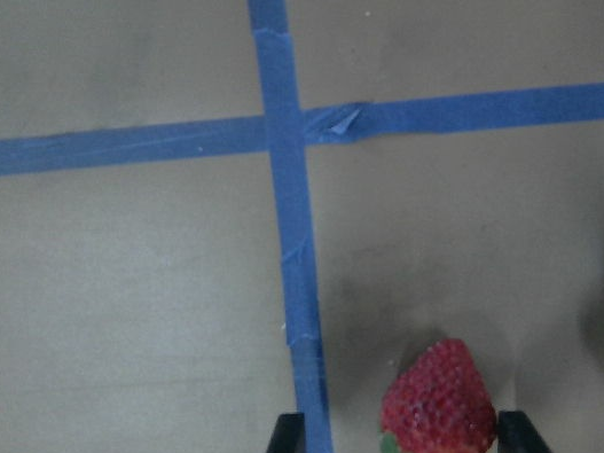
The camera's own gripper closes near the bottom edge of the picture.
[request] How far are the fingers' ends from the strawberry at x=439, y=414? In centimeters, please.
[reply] 2.6 centimeters
